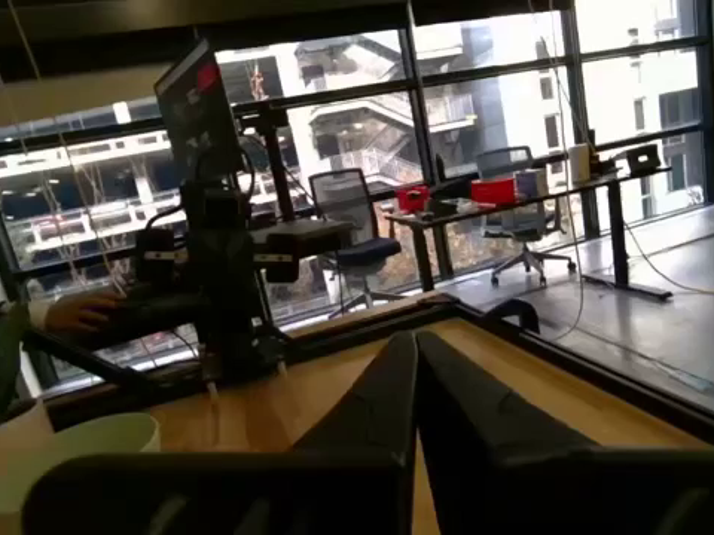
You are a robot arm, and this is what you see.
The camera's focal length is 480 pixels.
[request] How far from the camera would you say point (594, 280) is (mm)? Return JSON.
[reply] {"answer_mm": 3542}
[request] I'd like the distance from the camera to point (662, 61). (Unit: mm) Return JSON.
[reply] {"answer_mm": 4326}
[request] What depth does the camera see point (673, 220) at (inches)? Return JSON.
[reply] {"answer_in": 181.9}
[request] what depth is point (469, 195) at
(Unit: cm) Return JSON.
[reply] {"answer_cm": 296.9}
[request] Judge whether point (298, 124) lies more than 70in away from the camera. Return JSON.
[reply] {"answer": true}
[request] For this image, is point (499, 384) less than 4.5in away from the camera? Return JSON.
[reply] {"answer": true}
